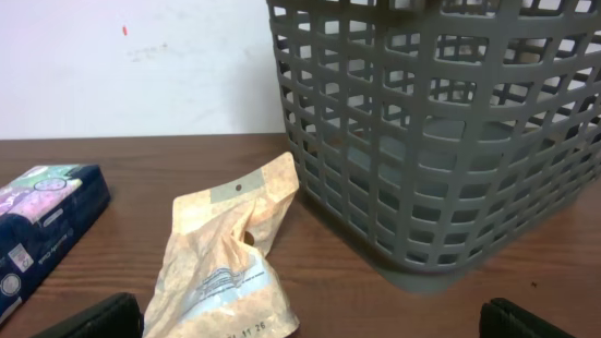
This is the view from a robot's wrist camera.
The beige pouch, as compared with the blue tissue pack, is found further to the right in the image.
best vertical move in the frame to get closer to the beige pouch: down
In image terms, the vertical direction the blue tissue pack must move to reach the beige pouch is down.
